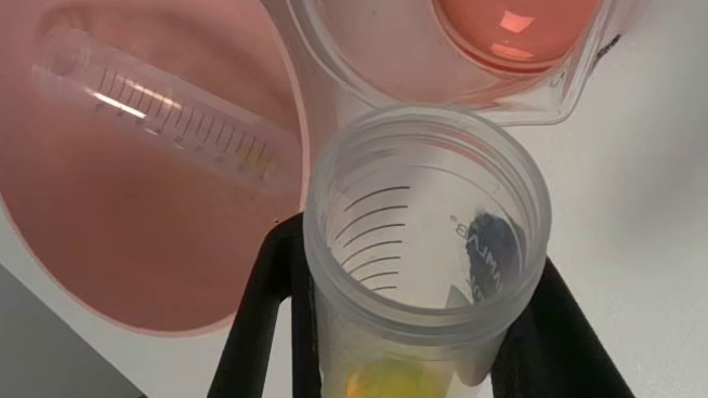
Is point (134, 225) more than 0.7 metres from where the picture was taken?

no

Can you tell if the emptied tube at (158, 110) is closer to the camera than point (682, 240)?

no

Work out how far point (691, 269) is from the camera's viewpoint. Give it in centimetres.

25.5

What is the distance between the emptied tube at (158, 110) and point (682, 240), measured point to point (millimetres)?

210

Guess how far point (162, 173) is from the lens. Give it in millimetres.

321

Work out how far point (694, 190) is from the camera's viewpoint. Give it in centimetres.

24.8

